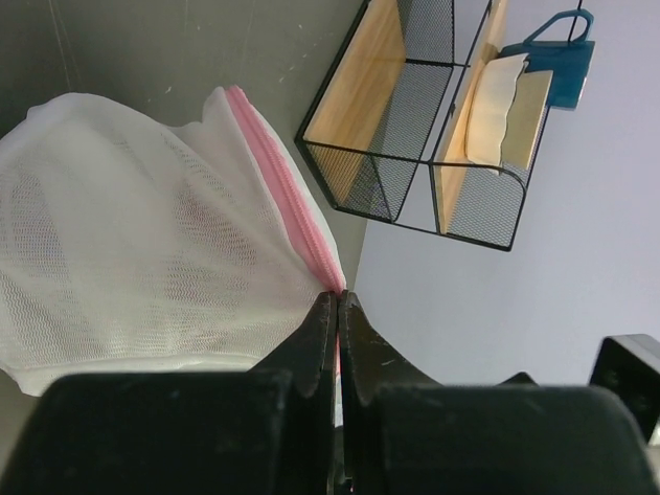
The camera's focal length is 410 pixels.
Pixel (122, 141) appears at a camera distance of 172 millimeters.
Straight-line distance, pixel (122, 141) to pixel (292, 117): 299 millimeters.
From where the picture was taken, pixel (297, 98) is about 450 millimeters away.
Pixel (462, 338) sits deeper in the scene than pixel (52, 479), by 725 millimeters.
